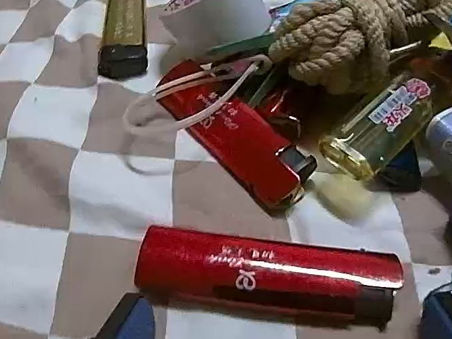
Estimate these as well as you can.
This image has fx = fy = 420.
**Question:** From the yellow bottle at pixel [376, 133], in which camera directions and by how much does the glossy red lighter at pixel [328, 285] lie? Left/right, up/down, forward/back please. I need it in inches. Count left and up and forward as positive.
**Answer:** [+0.7, -1.8, -0.7]

**Question:** From what you can see, is the glossy red lighter too wide to fit between fingers opened to 0.39 in? Answer yes or no.
**Answer:** Yes

